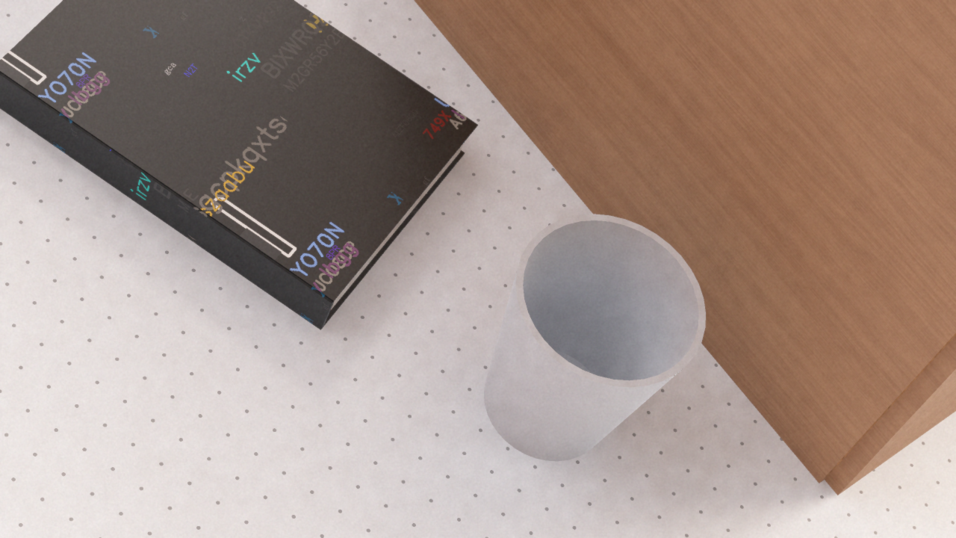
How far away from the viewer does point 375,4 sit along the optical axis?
1.030m

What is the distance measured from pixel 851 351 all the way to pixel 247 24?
301mm

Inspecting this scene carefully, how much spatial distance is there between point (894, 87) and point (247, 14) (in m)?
0.307

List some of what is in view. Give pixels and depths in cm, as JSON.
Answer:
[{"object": "cup", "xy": [597, 325], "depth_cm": 93.3}]

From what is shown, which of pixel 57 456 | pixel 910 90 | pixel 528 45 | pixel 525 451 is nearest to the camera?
pixel 910 90

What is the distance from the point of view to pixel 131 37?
3.125 ft

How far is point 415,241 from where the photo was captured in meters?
0.966

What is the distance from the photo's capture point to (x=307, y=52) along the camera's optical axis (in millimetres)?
974

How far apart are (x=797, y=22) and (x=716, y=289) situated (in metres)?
0.154

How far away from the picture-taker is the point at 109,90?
3.068ft

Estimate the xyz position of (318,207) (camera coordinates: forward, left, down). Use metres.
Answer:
(0.933, 0.068, -0.026)

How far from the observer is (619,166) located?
3.179ft

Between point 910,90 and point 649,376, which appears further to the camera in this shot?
point 649,376

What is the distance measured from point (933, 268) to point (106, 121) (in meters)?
0.348

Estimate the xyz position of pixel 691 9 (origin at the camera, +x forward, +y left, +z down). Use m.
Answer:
(0.885, -0.086, -0.105)

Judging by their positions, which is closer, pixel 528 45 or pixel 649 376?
pixel 649 376

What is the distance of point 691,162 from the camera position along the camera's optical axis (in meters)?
0.928

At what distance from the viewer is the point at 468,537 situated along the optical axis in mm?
897
